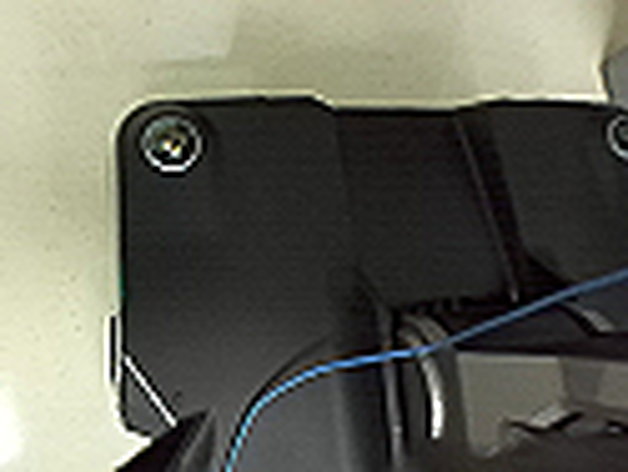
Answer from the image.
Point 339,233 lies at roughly forty-five centimetres from the camera.
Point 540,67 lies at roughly ninety-five centimetres from the camera.
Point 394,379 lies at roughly forty centimetres from the camera.
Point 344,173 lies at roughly fifty-one centimetres from the camera.
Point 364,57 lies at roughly eighty-four centimetres from the camera.
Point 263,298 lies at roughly forty-two centimetres from the camera.
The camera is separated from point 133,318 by forty centimetres.
